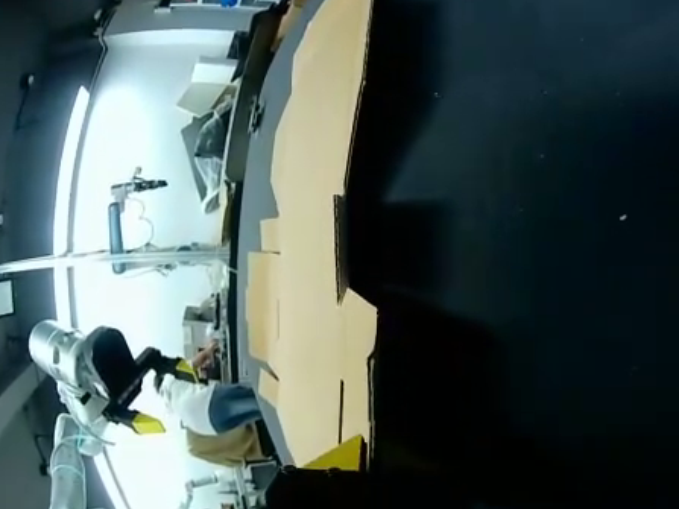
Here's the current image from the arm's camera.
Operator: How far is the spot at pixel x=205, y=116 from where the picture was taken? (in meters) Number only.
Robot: 2.88
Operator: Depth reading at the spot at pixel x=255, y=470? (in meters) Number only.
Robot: 2.57
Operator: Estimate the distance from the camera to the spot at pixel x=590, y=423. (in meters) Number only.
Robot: 0.05
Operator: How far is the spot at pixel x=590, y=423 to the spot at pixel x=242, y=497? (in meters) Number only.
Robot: 3.49
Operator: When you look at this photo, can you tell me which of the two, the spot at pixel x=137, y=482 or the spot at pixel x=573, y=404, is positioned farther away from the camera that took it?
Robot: spot at pixel x=137, y=482
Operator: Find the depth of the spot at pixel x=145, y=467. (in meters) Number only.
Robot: 2.46
